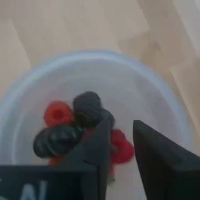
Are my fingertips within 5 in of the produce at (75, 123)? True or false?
true

